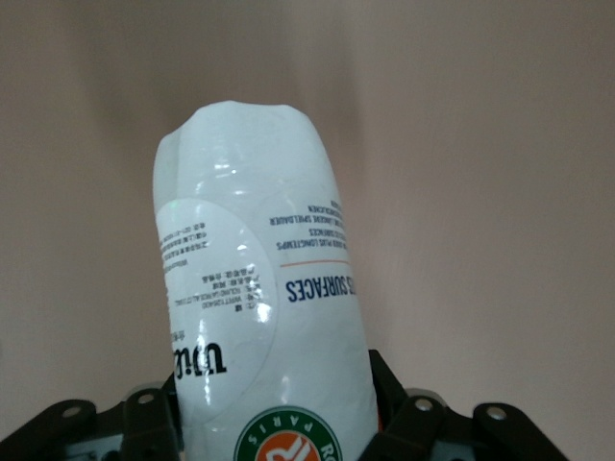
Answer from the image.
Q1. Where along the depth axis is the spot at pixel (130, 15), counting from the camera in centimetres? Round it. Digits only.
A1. 20

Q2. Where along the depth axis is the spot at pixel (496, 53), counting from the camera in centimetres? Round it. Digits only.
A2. 21

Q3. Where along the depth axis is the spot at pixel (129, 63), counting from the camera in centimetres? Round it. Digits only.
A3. 21

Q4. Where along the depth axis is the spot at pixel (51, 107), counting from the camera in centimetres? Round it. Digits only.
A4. 22

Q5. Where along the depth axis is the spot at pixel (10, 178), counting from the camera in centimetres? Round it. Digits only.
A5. 23

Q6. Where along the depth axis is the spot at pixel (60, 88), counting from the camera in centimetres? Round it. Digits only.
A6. 22

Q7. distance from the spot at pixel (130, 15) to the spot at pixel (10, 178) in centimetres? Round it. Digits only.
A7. 13

